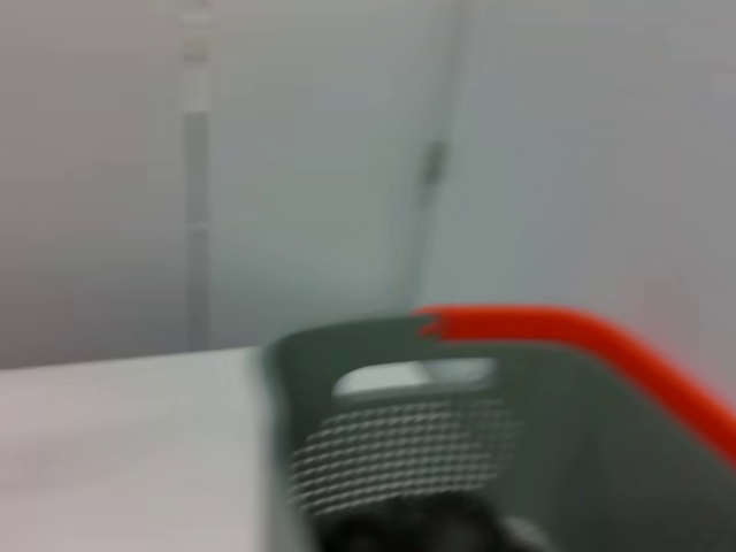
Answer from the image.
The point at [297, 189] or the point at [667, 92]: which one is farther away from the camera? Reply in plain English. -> That would be the point at [297, 189].
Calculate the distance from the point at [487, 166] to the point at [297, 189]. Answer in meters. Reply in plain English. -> Close to 0.20 m.
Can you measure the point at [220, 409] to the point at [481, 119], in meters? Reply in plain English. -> It's about 0.35 m.
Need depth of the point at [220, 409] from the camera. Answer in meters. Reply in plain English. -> That's 0.61 m.
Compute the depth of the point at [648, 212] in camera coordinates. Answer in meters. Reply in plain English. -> It's 0.47 m away.
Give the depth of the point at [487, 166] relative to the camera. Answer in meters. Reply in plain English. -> It's 0.63 m away.
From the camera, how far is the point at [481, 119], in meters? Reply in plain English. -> Depth: 0.64 m.
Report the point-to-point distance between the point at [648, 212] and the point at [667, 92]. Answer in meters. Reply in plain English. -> 0.08 m
